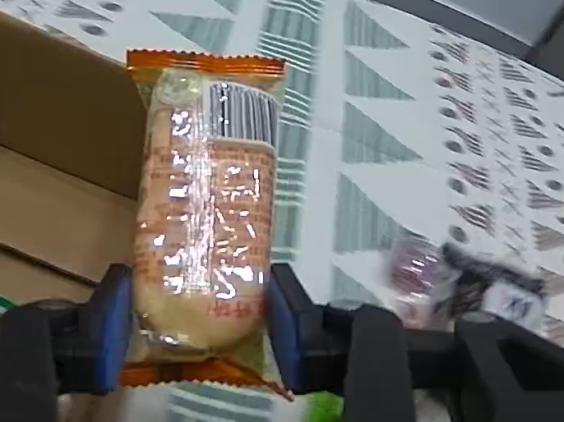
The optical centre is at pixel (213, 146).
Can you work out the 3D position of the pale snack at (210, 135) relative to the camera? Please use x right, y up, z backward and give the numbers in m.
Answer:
(0.003, -0.001, -0.160)
